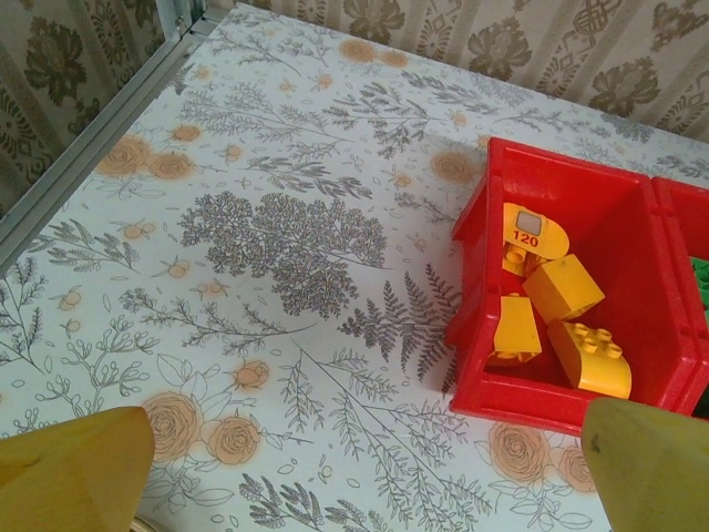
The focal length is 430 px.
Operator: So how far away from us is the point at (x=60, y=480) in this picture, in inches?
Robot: Roughly 3in from the viewpoint.
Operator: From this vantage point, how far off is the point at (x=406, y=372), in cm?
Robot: About 29cm.
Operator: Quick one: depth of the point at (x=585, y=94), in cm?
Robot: Around 48cm.
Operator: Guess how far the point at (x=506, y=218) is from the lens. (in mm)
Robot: It's 323mm away.
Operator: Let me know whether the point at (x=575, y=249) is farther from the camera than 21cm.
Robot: yes
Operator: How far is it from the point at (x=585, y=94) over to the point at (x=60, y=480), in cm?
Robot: About 55cm.
